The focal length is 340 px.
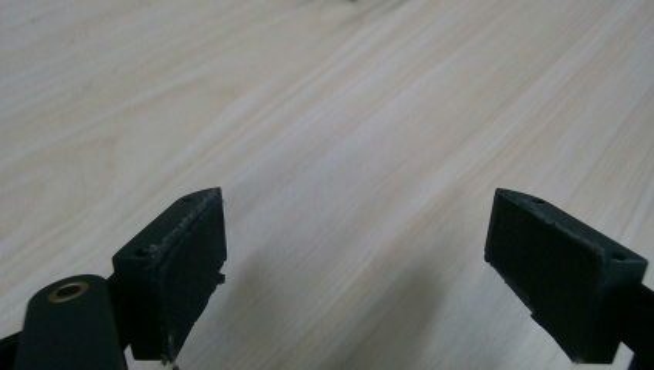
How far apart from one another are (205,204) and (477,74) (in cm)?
14.6

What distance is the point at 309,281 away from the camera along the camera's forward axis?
117 millimetres

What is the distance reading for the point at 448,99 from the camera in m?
0.157

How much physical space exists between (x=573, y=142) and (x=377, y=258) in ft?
0.349

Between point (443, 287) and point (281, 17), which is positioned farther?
point (281, 17)

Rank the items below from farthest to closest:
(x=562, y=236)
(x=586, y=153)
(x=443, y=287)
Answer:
(x=586, y=153), (x=443, y=287), (x=562, y=236)

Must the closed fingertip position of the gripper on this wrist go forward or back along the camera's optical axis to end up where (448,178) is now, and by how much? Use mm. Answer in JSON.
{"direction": "forward", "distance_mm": 25}

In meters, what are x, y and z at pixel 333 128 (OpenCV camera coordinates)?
(0.003, -0.025, 0.146)

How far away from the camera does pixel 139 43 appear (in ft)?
0.537

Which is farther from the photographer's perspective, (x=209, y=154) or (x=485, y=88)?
(x=485, y=88)

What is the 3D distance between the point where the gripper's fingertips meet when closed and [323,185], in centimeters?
2.4

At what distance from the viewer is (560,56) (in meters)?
0.175

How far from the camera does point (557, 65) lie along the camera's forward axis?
0.562ft

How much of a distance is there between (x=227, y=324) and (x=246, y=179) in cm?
5.4

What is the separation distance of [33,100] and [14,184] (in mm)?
42

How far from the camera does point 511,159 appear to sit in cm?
14.3

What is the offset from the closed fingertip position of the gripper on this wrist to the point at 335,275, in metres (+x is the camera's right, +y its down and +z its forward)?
(-0.007, 0.024, 0.005)

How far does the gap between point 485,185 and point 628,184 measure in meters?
0.063

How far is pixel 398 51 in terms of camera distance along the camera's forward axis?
17.0cm

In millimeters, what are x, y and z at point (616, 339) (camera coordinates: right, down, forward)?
(56, 30, 64)

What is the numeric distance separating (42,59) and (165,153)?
0.085 metres

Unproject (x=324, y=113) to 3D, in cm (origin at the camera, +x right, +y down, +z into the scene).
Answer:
(-0.1, -3.2, 15.0)

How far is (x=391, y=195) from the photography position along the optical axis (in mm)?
133

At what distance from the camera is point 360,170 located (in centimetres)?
13.8

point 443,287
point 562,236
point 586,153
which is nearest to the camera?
point 562,236

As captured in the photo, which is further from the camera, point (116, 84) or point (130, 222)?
point (116, 84)

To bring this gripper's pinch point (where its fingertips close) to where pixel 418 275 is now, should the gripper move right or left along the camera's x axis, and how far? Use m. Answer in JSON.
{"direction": "right", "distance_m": 0.023}
